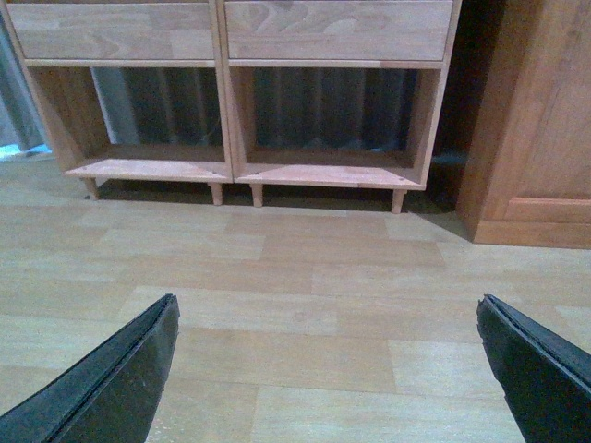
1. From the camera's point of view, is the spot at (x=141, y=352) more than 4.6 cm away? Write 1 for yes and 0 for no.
1
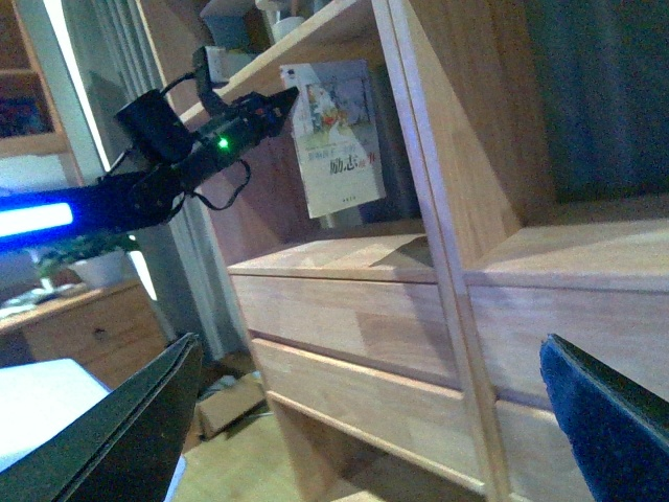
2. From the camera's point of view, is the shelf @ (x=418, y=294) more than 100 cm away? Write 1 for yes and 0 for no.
0
